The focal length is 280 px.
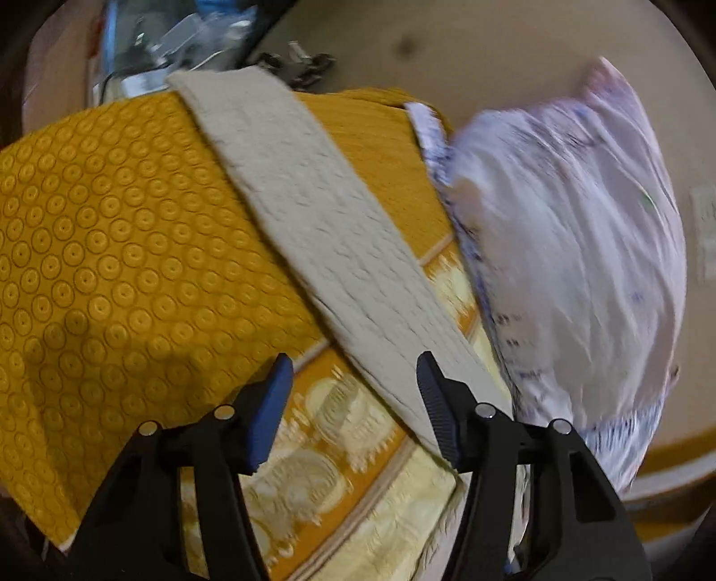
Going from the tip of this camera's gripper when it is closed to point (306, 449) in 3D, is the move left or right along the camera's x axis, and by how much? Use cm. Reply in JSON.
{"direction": "left", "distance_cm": 2.4}

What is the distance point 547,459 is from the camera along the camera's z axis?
1.99 inches

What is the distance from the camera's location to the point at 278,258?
0.130 meters

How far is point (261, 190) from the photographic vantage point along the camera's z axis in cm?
12.3

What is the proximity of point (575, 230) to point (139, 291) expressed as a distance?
1.177 feet

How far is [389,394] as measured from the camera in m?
0.158

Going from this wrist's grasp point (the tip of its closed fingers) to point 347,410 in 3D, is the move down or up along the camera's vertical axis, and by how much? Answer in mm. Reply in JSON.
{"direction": "down", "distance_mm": 31}

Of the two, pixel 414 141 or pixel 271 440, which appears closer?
pixel 271 440

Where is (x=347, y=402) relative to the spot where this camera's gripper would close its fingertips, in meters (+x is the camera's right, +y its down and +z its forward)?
(-0.004, 0.026, 0.013)

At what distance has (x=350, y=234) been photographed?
161mm

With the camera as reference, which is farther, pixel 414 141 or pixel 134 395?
pixel 414 141

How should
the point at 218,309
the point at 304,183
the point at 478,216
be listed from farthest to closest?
the point at 478,216 → the point at 304,183 → the point at 218,309

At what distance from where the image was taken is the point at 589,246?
21.8cm

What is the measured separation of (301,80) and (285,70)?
43 millimetres

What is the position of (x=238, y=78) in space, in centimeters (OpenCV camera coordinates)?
(-7.4, -13.4, 12.2)

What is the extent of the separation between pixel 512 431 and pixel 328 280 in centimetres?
11.0

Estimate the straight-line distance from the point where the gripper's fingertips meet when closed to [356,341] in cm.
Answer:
1.8

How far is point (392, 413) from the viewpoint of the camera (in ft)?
0.549

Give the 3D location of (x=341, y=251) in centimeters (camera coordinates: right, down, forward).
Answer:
(-0.8, -2.3, 15.3)

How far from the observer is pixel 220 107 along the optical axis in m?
0.111

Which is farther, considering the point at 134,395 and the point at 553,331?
the point at 553,331

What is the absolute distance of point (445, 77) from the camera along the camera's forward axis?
12.98 inches

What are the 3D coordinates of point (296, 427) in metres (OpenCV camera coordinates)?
(-0.028, 0.065, 0.119)

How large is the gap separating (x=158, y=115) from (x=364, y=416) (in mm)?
200

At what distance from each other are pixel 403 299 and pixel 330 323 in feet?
0.213

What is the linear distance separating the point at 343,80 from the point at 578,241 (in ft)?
1.643

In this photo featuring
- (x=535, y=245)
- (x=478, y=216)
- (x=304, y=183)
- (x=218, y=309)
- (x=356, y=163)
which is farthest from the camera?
(x=478, y=216)
